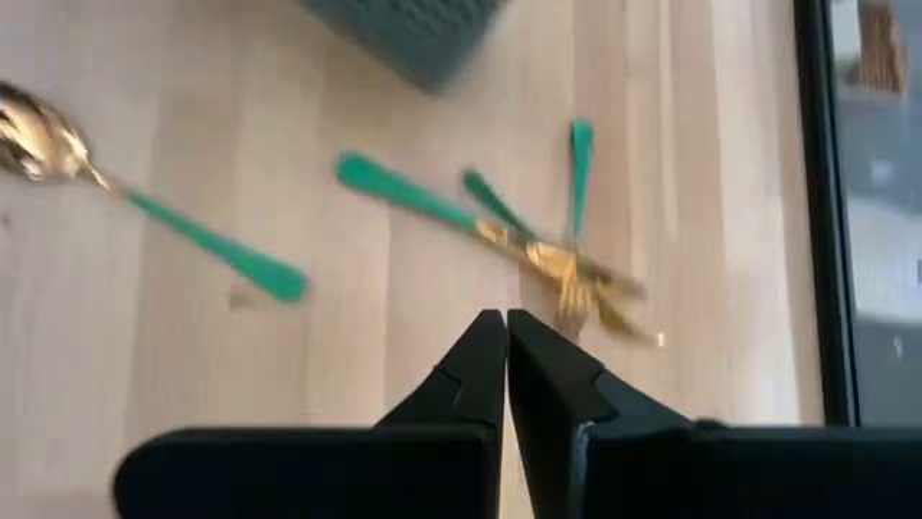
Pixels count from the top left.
How far from the tips of my gripper is the spoon at (x=87, y=172) (centimetres)? Leave out the unit.
Answer: 27.7
